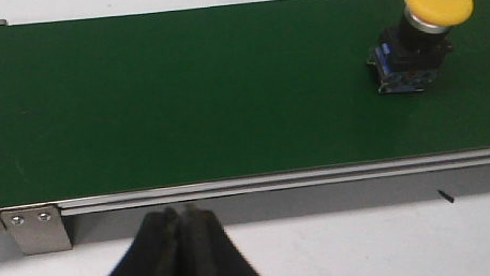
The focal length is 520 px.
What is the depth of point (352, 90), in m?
0.359
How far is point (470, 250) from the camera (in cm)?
37.0
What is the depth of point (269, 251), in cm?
37.0
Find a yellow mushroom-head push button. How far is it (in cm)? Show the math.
Position in the image: (407, 57)
Edges: (396, 25), (447, 53)
Apparent span = √((447 − 396)² + (53 − 25)²) = 58 px
True span ≈ 3.5 cm
Depth = focal length × true span / apparent span = 520 × 3.5 / 58 = 31.4 cm
